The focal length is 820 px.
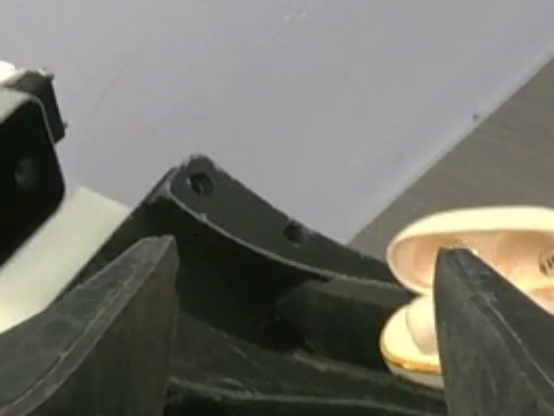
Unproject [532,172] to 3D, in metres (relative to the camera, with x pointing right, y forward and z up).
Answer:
(0.210, 0.662, 0.029)

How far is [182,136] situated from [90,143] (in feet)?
0.256

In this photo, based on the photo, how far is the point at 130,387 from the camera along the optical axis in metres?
0.120

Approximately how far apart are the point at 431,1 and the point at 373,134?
5.47 inches

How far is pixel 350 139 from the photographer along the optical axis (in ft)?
2.545

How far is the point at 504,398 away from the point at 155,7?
1.956ft

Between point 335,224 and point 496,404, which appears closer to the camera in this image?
point 496,404

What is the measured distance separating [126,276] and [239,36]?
0.587 m

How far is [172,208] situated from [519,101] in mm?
573

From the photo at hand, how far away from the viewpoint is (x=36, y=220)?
22.9cm

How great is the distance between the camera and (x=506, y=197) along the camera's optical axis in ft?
2.148

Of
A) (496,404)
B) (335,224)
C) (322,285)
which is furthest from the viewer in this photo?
(335,224)

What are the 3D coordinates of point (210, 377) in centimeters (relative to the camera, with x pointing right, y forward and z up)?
(-1.6, 20.2, -4.1)

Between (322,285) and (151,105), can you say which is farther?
(151,105)

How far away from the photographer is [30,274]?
225 millimetres

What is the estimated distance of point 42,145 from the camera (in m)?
0.223

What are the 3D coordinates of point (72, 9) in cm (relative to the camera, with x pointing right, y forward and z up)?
(-15.6, 62.5, 15.2)

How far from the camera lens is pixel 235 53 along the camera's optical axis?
696mm

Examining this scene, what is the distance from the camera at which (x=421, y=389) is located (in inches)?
7.61

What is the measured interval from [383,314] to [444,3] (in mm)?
616

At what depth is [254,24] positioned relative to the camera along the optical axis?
0.694 meters

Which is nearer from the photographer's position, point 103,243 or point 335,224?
point 103,243

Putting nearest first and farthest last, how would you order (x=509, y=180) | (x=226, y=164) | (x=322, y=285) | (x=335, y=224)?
1. (x=322, y=285)
2. (x=509, y=180)
3. (x=226, y=164)
4. (x=335, y=224)
